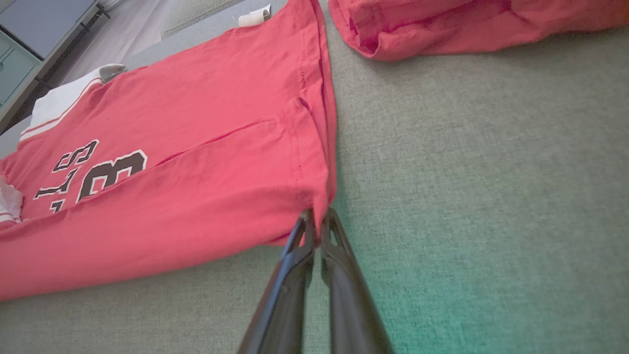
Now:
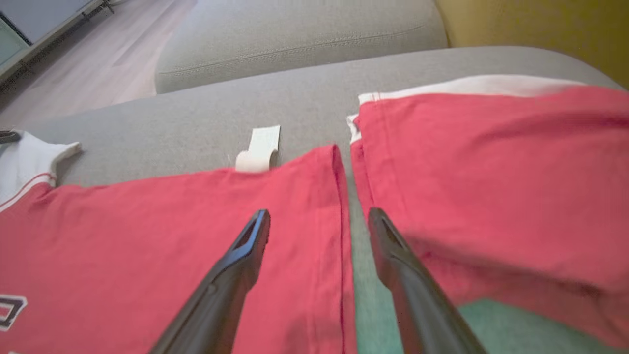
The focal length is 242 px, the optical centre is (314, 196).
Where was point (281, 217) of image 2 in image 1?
[275, 42]
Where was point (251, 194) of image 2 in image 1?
[253, 39]
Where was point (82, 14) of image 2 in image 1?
[81, 24]
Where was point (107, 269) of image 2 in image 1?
[156, 104]
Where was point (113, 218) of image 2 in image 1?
[154, 80]
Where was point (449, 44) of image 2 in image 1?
out of view
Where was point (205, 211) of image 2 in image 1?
[220, 56]
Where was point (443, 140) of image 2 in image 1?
out of view
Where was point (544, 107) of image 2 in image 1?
out of view
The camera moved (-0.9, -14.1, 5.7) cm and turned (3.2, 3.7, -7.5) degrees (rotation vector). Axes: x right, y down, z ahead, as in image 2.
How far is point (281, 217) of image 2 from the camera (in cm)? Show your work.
Same point in image 1: (275, 42)
Lens distortion: small
Corrected for the turn = (275, 42) rotated by (-3.2, -3.7, 7.5) degrees = (280, 54)
Disparity in y = 54 - 217 = -163 px
Pixels from centre = 54 - 196 = -142 px
Depth = (focal length * move down - pixels from centre * move ahead) / disparity = (242 * (-14.1) - (-142) * 5.7) / (-163) = (-3412.2 - (-809.4)) / (-163) = -2602.8 / (-163) = 16.0 cm
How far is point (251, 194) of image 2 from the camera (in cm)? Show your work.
Same point in image 1: (253, 39)
Lens distortion: small
Corrected for the turn = (253, 39) rotated by (-3.2, -3.7, 7.5) degrees = (258, 48)
Disparity in y = 48 - 194 = -146 px
Pixels from centre = 48 - 196 = -148 px
Depth = (focal length * move down - pixels from centre * move ahead) / disparity = (242 * (-14.1) - (-148) * 5.7) / (-146) = (-3412.2 - (-843.6)) / (-146) = -2568.6 / (-146) = 17.6 cm
